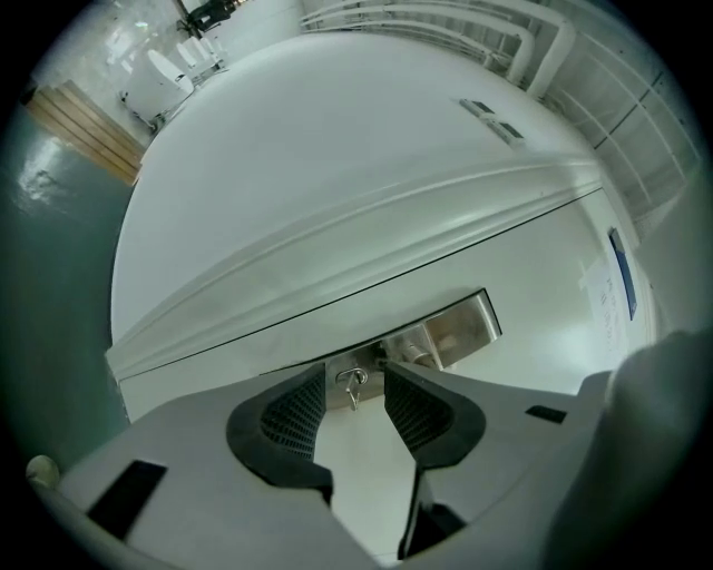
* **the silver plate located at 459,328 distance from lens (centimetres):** 19
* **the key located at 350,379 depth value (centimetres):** 19
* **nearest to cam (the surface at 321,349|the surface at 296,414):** surface at 296,414
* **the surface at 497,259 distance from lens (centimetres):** 20
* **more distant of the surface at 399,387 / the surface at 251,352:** surface at 251,352
